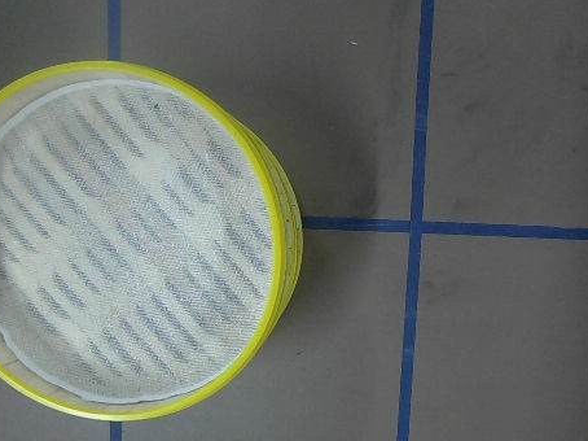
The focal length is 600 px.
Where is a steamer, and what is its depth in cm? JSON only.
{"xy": [282, 215], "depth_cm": 37.0}
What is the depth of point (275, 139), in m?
0.476
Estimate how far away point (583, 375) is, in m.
0.510
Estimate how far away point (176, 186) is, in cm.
39.8
